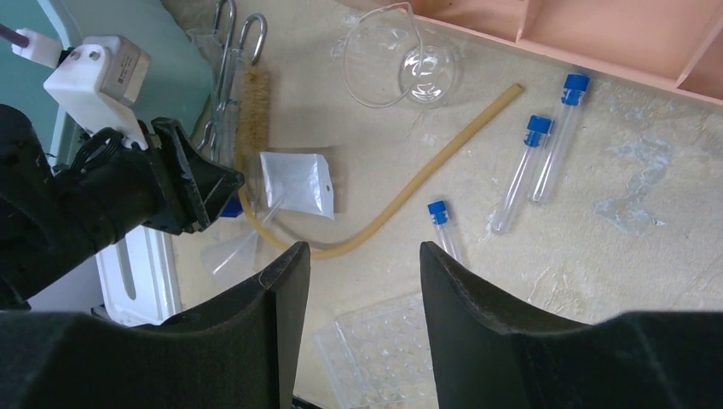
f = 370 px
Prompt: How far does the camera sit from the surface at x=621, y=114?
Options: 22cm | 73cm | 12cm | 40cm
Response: 22cm

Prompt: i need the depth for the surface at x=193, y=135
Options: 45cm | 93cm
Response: 45cm

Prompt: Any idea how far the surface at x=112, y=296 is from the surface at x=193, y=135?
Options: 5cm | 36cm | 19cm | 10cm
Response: 36cm

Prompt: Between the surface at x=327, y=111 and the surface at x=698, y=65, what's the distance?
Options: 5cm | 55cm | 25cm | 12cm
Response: 25cm

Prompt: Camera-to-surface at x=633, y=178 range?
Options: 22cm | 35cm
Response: 22cm

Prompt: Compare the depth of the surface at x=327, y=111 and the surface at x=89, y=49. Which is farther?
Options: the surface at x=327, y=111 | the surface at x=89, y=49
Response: the surface at x=327, y=111

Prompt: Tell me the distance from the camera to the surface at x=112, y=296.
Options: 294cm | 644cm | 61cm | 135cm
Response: 61cm

